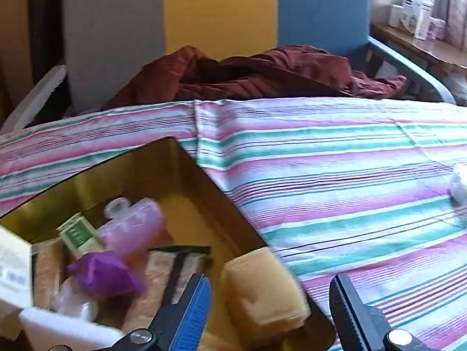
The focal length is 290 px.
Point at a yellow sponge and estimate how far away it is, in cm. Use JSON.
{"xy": [266, 299], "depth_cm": 17.2}
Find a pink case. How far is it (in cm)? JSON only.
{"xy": [132, 226], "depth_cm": 25.2}
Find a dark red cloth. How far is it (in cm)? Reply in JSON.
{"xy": [257, 69], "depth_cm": 58.6}
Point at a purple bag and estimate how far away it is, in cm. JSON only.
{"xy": [105, 274], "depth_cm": 20.3}
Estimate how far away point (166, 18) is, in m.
0.771
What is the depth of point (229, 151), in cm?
39.8
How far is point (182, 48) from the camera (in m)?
0.580
